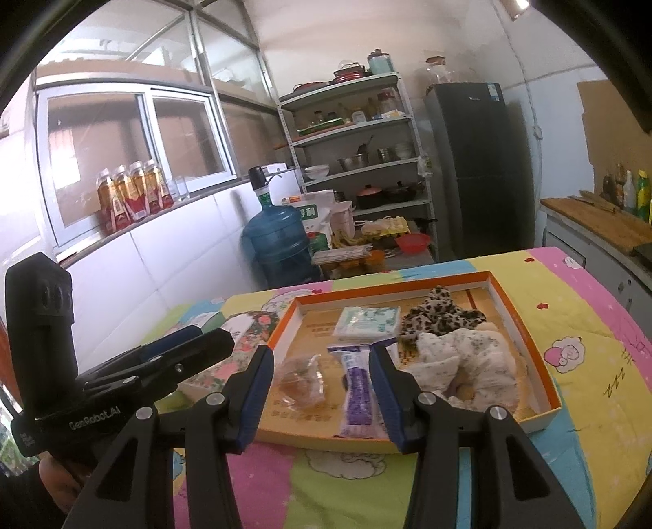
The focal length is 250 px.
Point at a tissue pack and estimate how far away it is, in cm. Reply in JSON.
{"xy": [367, 322], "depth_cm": 30.0}
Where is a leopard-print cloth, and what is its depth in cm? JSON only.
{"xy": [440, 320], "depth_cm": 24.4}
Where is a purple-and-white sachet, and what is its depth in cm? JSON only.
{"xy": [357, 391], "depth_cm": 19.9}
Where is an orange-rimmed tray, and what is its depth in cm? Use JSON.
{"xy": [387, 287], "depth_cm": 34.9}
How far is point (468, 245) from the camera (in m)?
1.715
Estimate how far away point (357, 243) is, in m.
1.435
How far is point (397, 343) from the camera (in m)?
0.268
